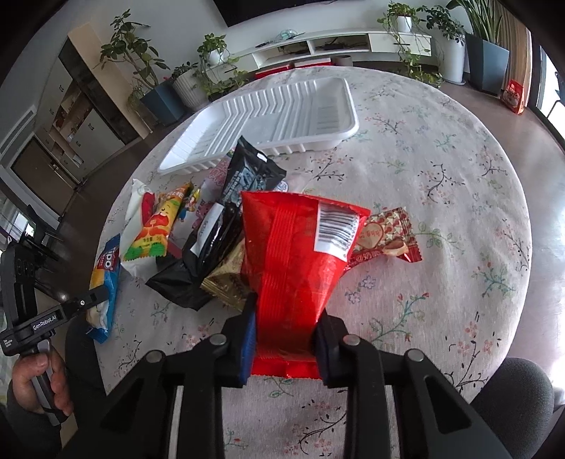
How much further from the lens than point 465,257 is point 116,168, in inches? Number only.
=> 83.4
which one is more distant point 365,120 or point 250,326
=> point 365,120
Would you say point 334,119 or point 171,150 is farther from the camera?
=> point 171,150
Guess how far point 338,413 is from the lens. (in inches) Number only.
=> 3.8
